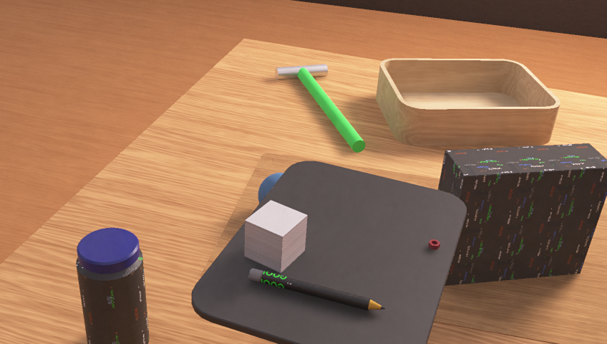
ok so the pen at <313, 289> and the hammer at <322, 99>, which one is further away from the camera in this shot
The hammer.
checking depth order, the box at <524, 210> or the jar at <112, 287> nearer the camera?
The jar.
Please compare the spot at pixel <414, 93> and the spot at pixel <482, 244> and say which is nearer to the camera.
The spot at pixel <482, 244>.
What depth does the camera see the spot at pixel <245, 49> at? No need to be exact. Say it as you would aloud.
One thousand five hundred ninety-three millimetres.
